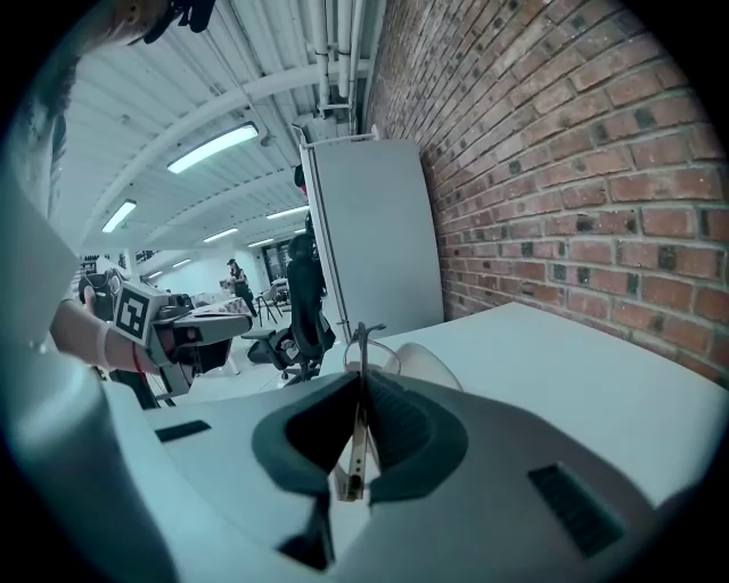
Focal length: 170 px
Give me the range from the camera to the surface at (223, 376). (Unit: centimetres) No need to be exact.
149 centimetres
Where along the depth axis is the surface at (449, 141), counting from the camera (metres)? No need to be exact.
0.52 metres
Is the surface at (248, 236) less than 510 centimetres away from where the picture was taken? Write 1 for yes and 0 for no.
1
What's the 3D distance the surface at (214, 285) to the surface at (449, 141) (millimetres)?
5176 millimetres
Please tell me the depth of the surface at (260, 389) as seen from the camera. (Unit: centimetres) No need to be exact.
127 centimetres
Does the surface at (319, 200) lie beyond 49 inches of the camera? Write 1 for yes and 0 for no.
0
